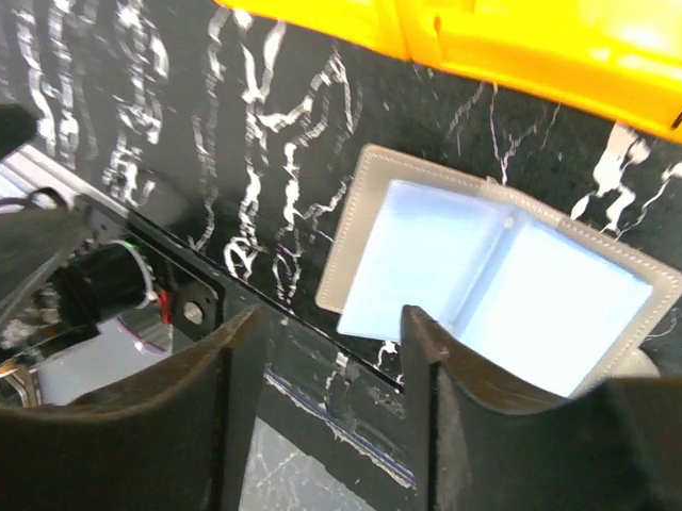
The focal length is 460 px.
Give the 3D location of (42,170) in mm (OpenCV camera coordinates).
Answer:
(-306, -87, 480)

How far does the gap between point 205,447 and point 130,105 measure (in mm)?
348

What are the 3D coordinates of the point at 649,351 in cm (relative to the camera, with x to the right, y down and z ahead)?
(14.6, 4.6, 21.2)

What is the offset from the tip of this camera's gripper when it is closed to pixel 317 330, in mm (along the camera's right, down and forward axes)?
(-14, 36, 188)

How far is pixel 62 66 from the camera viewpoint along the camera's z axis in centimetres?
39.8

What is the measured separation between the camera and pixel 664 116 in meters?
0.151

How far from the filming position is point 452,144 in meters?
0.233

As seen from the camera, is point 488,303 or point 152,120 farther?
point 152,120

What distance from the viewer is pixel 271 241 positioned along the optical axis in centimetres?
32.8

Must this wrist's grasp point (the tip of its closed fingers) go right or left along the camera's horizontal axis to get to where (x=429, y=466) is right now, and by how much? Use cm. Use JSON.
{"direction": "right", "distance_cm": 2.1}

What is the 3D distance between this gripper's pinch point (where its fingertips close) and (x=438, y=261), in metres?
0.093

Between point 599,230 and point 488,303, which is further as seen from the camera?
point 488,303

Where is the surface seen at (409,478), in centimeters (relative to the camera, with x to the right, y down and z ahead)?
(4.9, 16.0, 32.7)

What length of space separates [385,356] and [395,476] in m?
0.100

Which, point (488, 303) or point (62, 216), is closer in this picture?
point (62, 216)

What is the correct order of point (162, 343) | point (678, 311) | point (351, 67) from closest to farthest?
point (678, 311) → point (351, 67) → point (162, 343)

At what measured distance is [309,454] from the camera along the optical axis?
0.385 m

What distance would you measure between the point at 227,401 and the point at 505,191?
177mm

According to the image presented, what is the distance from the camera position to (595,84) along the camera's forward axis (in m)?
0.157

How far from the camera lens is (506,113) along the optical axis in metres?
0.214

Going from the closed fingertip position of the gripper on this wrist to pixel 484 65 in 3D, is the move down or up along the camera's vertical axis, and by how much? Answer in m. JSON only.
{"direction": "up", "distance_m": 0.093}

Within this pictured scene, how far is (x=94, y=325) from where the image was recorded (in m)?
0.360

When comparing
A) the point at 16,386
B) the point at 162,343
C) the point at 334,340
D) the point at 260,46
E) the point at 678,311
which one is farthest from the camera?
the point at 16,386

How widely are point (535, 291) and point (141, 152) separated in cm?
31.6

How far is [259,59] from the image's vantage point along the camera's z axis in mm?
283

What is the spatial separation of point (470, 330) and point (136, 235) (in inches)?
12.30

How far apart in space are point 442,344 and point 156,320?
409mm
